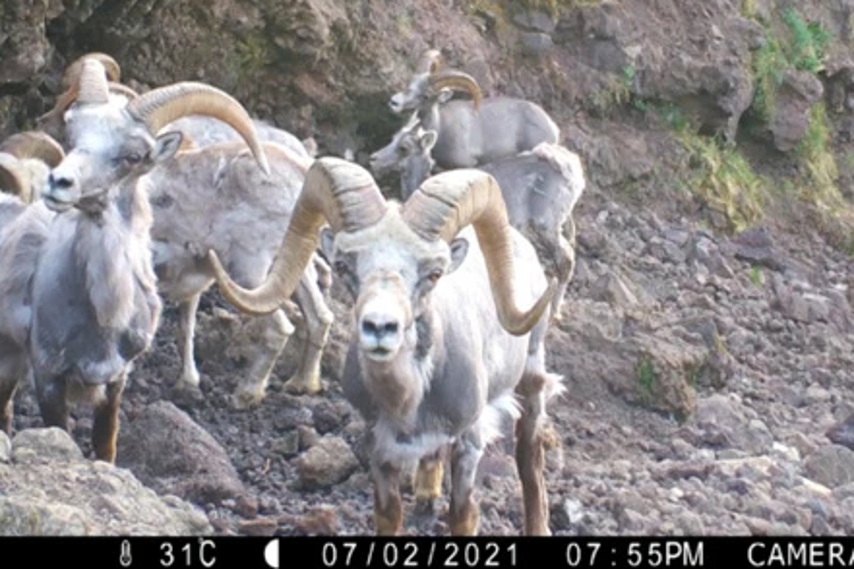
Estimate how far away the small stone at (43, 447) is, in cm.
879.7
